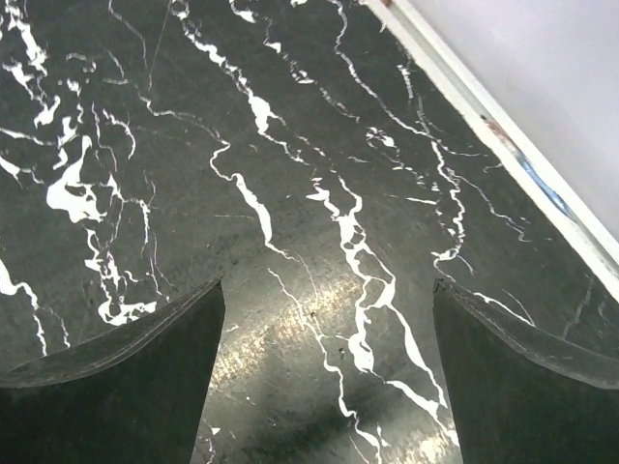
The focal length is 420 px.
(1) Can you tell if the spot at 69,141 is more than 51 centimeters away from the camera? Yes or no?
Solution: No
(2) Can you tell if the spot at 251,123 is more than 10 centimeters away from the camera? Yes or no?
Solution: Yes
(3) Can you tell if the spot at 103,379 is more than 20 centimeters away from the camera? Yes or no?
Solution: No
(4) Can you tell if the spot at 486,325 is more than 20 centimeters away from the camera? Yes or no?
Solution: No
